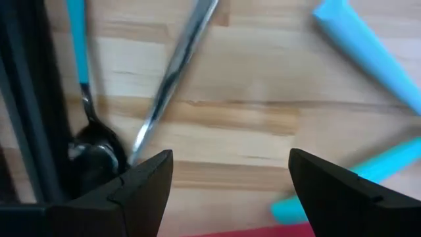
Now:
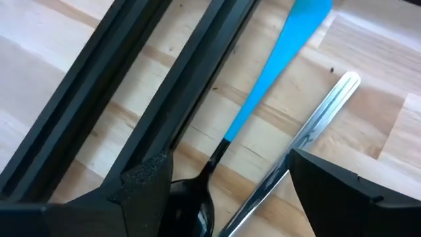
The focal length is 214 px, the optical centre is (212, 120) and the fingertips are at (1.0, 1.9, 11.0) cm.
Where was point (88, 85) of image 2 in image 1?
out of view
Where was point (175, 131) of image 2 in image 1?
[52, 92]
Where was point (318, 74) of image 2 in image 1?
out of view
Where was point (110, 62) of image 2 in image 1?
out of view
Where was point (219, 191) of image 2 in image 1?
[118, 116]
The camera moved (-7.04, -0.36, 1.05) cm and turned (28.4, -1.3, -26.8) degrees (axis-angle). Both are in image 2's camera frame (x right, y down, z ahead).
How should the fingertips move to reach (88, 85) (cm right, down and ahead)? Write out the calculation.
Same point in image 1: out of view, so can't triangulate
Estimated depth ≈ 12.1 cm
Right of the camera = (x - centre x) × depth / focal length = (88 - 212) × 12.1 / 214 = -7.0 cm
Down from the camera = (y - centre y) × depth / focal length = (85 - 120) × 12.1 / 214 = -2.0 cm
Offset = (right, down, depth) - fingertips = (-7.0, -2.0, 12.1) - (1.0, 1.9, 11.0) = (-8.0, -3.9, 1.1) cm
Between the fingers? no
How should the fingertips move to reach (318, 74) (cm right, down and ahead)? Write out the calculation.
Same point in image 1: out of view, so can't triangulate
Estimated depth ≈ 12.7 cm
Right of the camera = (x - centre x) × depth / focal length = (318 - 212) × 12.7 / 214 = 6.3 cm
Down from the camera = (y - centre y) × depth / focal length = (74 - 120) × 12.7 / 214 = -2.7 cm
Offset = (right, down, depth) - fingertips = (6.3, -2.7, 12.7) - (1.0, 1.9, 11.0) = (5.3, -4.6, 1.7) cm
Between the fingers? no
